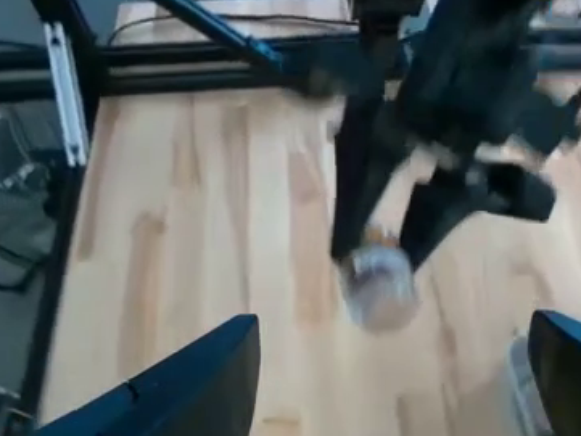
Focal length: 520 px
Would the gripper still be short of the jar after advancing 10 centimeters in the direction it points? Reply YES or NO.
YES.

